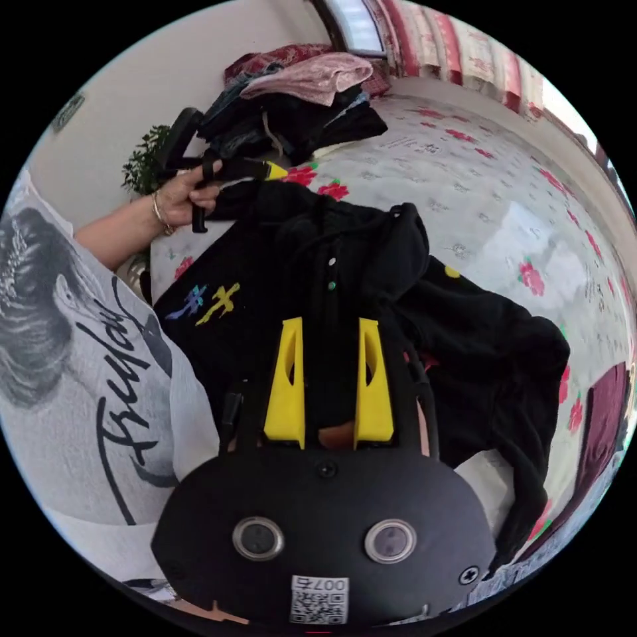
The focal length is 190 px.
Seen from the camera, point (x=393, y=389) lies at a depth of 7 centimetres.
Measured in 3D, the distance from point (x=288, y=160) to point (x=393, y=389) is 75 centimetres.
Point (x=168, y=238) appears at a camera distance of 55 centimetres.
The camera is separated from point (x=405, y=457) by 4 centimetres.
The distance between the lens and point (x=446, y=264) is 27 centimetres.
The z-distance from the camera to point (x=173, y=279) is 45 centimetres.
Point (x=381, y=418) appears at a camera distance of 6 centimetres.
In this image, the depth of point (x=288, y=160) is roughly 49 centimetres.
